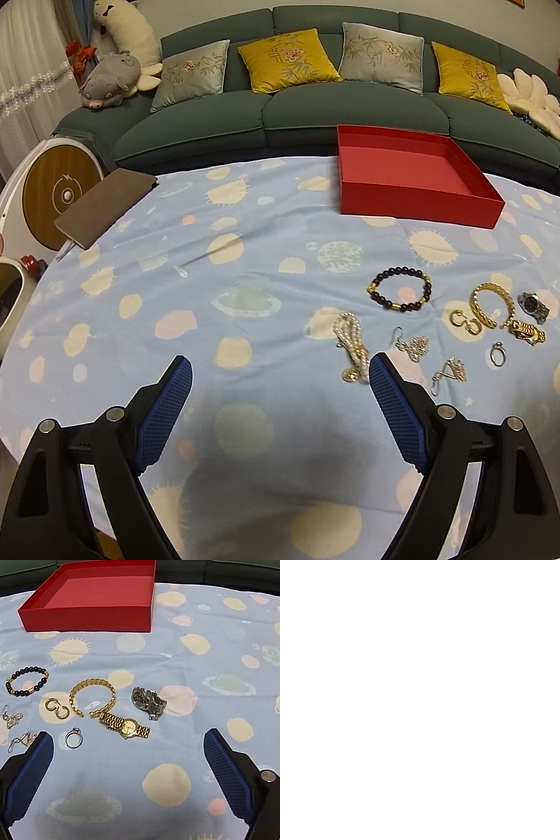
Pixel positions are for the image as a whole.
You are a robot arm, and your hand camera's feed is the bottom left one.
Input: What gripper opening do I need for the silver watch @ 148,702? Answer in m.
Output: 0.029 m.
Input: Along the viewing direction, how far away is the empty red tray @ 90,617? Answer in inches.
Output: 13.9 in.
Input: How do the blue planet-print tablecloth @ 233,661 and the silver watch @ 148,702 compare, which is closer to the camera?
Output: The silver watch.
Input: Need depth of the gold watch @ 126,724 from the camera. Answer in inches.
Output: 9.5 in.
